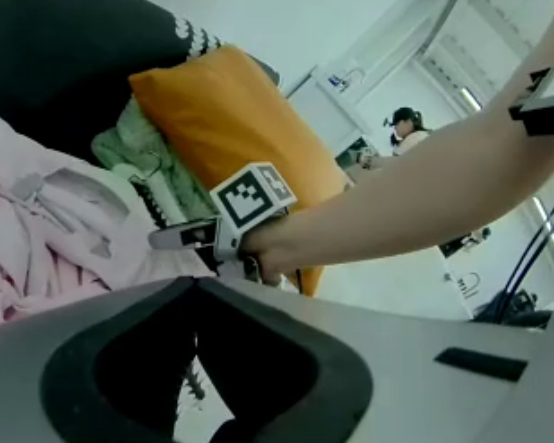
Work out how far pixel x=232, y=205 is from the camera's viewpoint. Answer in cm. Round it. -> 32 cm
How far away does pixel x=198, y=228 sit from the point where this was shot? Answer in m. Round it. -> 0.35 m
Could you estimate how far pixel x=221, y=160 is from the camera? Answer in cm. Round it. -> 47 cm
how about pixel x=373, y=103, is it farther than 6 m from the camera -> nope
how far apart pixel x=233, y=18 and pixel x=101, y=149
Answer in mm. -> 532 mm
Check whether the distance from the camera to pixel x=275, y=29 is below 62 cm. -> nope
